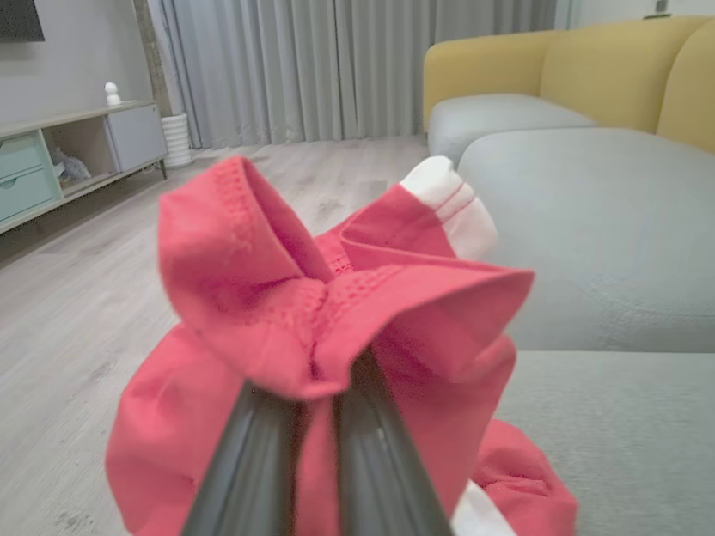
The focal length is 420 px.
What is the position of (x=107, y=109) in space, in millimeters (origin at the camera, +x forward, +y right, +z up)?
(2155, -1363, 873)

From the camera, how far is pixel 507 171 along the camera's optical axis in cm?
107.7

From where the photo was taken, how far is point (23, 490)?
2.257 ft

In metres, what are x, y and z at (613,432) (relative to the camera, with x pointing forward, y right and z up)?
(0.310, 0.181, -0.117)

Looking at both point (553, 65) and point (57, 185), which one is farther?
point (553, 65)

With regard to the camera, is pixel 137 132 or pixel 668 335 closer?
pixel 668 335

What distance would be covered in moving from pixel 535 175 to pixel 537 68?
6.277ft

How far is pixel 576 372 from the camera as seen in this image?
376 mm

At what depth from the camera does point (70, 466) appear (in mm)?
732

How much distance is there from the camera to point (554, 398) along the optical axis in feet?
1.132

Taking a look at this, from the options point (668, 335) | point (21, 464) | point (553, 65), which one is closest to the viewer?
point (668, 335)

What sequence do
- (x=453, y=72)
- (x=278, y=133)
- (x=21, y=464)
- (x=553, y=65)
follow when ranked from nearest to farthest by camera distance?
(x=21, y=464) < (x=553, y=65) < (x=453, y=72) < (x=278, y=133)

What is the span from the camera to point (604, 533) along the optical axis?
24.3 centimetres

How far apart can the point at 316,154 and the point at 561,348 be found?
280.1 cm

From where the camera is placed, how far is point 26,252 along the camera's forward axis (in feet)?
5.641

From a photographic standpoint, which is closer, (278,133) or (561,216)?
(561,216)

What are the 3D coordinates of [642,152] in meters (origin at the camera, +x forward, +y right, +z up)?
(1.063, 0.682, 0.278)

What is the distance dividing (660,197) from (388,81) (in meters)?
3.042

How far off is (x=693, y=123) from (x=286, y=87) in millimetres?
2957

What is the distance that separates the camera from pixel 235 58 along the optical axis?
3430mm

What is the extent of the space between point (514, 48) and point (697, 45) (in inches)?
56.00

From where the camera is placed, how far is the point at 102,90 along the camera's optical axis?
2.541 m

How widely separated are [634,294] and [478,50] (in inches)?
97.87
